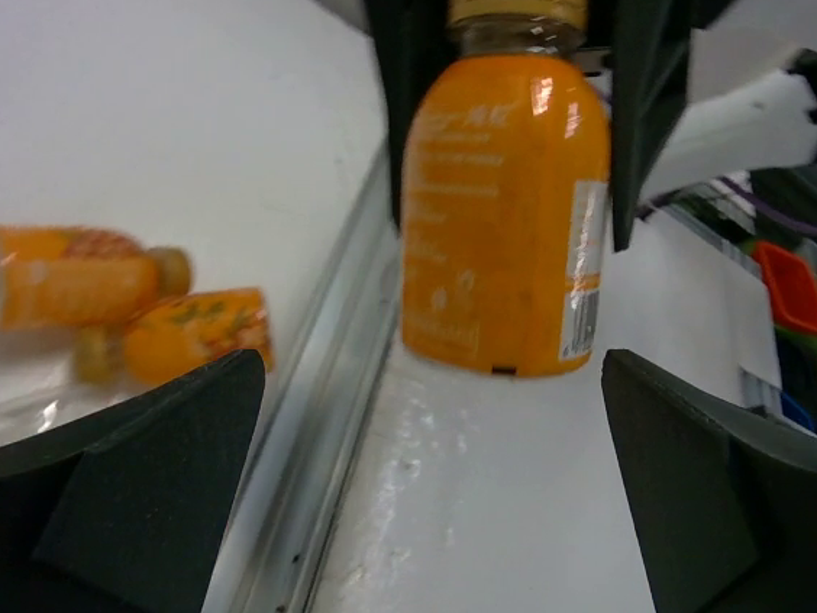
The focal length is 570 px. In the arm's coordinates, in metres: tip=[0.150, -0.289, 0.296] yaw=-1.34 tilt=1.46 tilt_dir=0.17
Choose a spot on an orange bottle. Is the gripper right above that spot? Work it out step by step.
Orange bottle: pixel (504, 205)
Going straight down, the gripper lands at: (202, 534)
Offset right in the image: about 0.008 m
Offset up in the image: about 0.039 m
Image right, in the arm's axes = (cos(yaw), sin(yaw)) = (cos(-1.34), sin(-1.34)) = (0.229, -0.973)
Image up, in the arm's axes = (-sin(yaw), cos(yaw)) = (0.973, 0.229)
Move = offset right * image right + offset up * image up = 0.008 * (0.229, -0.973) + 0.039 * (0.973, 0.229) = (0.040, 0.001) m
New position = tip + move = (0.150, -0.289) + (0.040, 0.001) = (0.190, -0.288) m
Length of the move = sqrt(0.040^2 + 0.001^2) = 0.040 m
Lined up (within 0.02 m)? 0.040 >= 0.02, so no
